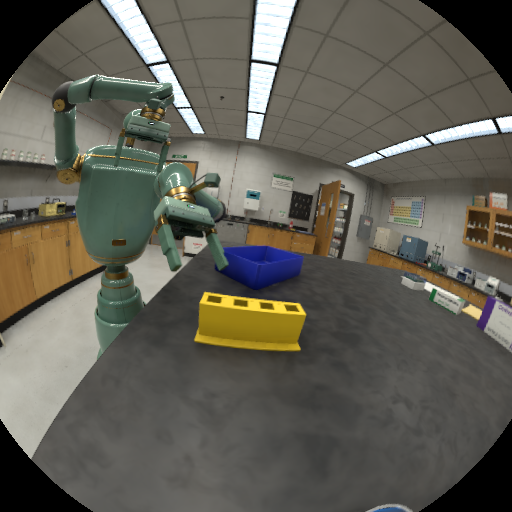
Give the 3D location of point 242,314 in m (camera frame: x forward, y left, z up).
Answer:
(0.238, 0.018, -0.079)

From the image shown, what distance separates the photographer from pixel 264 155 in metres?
3.832

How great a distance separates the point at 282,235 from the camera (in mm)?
3662

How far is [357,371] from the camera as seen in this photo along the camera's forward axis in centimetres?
20.2

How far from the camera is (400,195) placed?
352.3cm

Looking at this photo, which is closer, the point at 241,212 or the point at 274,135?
the point at 274,135

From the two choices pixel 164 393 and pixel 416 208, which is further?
pixel 416 208

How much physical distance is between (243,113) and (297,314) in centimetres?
329.1

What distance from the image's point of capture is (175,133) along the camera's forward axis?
333.6cm

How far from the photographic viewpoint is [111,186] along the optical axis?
0.488 m

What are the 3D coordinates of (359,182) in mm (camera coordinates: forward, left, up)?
(4102, -2783, 1976)

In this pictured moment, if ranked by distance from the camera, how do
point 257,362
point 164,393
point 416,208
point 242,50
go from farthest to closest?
point 416,208, point 242,50, point 257,362, point 164,393

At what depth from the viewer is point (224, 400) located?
14.8cm

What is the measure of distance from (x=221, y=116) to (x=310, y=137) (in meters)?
1.712

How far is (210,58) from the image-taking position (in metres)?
1.087

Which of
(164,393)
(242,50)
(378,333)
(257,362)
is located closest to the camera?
(164,393)

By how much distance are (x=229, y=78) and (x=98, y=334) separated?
2761mm

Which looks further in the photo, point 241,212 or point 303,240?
point 241,212

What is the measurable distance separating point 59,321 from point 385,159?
5.443 meters

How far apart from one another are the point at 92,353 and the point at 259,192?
392.4 centimetres

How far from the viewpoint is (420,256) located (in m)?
2.514

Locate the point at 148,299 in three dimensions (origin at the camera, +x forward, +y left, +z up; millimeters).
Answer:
(1797, 1225, -496)

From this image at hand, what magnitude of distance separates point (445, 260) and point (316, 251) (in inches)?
114.79
